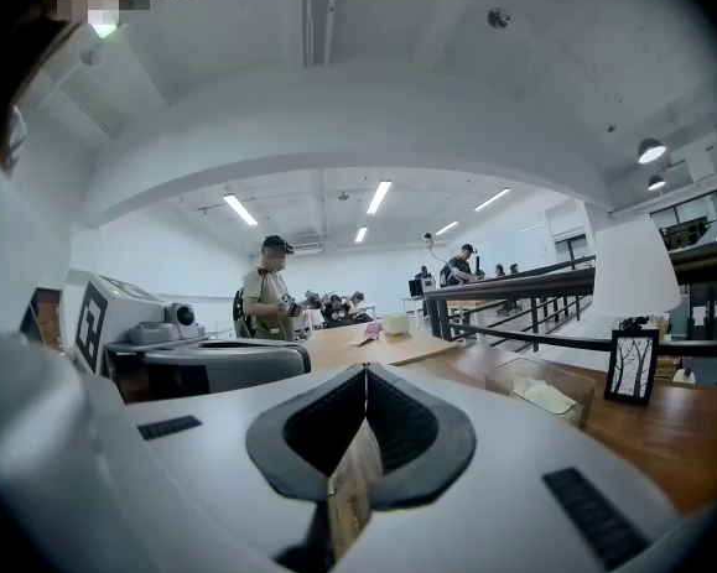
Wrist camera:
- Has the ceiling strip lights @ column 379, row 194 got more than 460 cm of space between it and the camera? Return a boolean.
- false
